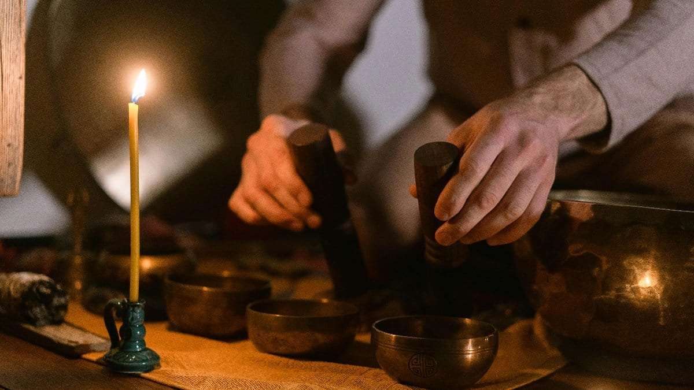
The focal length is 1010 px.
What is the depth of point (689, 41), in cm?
113.8
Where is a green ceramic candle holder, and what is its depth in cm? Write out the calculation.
Location: (128, 338)
Edges: (118, 300), (135, 372)
Size in pixels = sqrt((135 - 118)**2 + (372 - 300)**2) = 74 px
Actual size ~ 7.1 cm
Distance from the camera = focal length * actual size / size in pixels = 1010 * 7.1 / 74 = 96.9 cm
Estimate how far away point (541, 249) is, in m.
1.030
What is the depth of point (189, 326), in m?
1.105
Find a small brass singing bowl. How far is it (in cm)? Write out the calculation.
Location: (435, 351)
Edges: (374, 346), (495, 353)
Size in pixels = sqrt((495 - 374)**2 + (353 - 346)**2) = 121 px
Actual size ~ 10.9 cm
Distance from the camera = focal length * actual size / size in pixels = 1010 * 10.9 / 121 = 91.0 cm
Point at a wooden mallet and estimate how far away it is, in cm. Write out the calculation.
Location: (330, 208)
Edges: (306, 125), (355, 296)
Size in pixels = sqrt((355 - 306)**2 + (296 - 125)**2) = 178 px
Actual size ~ 19.7 cm
Distance from the camera = focal length * actual size / size in pixels = 1010 * 19.7 / 178 = 111.8 cm
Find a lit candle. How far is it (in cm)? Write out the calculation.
Location: (134, 184)
Edges: (134, 300), (142, 69)
Size in pixels = sqrt((142 - 134)**2 + (300 - 69)**2) = 231 px
Actual size ~ 21.0 cm
Distance from the camera = focal length * actual size / size in pixels = 1010 * 21.0 / 231 = 91.8 cm
